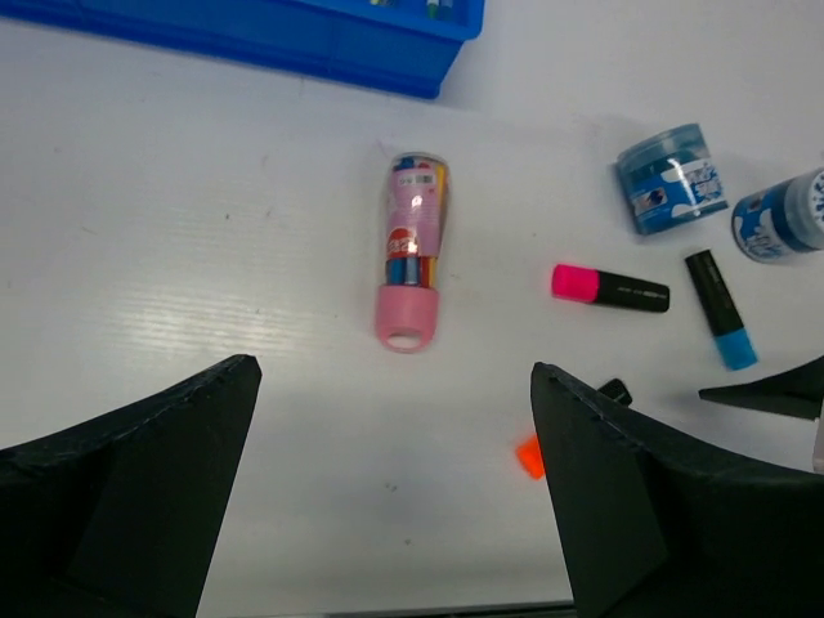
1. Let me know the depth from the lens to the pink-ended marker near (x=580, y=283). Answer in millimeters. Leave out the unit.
394
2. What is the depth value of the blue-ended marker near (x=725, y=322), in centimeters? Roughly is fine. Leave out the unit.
43
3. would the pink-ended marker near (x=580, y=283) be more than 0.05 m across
No.
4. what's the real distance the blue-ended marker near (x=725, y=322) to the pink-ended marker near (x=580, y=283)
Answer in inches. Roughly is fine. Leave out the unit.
6
